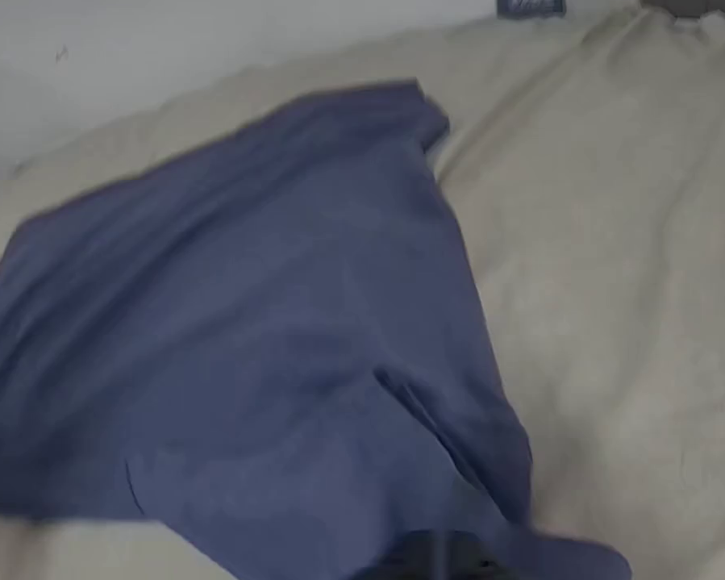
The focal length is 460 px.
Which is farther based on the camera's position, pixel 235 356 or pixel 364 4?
pixel 364 4

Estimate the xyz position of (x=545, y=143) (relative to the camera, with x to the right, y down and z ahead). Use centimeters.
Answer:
(15.5, -13.2, 36.6)

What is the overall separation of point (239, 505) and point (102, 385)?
0.151 metres

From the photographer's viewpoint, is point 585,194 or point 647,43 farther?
point 647,43

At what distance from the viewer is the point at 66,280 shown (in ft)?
1.240

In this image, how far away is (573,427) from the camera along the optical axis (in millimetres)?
182

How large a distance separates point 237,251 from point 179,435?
0.476 feet

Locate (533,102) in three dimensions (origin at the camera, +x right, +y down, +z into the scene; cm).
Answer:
(17.0, -20.0, 43.1)

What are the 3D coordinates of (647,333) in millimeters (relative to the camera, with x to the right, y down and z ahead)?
(147, 20, 204)

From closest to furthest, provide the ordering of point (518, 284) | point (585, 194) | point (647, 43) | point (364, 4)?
point (518, 284), point (585, 194), point (647, 43), point (364, 4)

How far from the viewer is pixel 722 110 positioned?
34.7cm

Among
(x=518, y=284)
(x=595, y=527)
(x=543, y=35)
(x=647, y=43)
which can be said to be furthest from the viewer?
(x=543, y=35)

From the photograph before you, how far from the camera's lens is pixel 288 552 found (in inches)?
6.82

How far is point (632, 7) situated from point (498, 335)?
0.928m

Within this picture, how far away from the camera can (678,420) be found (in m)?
0.166

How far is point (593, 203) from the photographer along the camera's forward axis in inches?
11.53

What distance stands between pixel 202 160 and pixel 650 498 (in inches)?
18.60

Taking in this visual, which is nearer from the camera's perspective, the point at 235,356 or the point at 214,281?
the point at 235,356

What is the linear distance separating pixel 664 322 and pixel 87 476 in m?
0.341

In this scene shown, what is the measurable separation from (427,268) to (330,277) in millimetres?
61

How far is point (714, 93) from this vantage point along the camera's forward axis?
37.6 centimetres

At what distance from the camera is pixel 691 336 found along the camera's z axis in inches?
7.63

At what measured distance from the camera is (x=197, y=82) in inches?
44.48
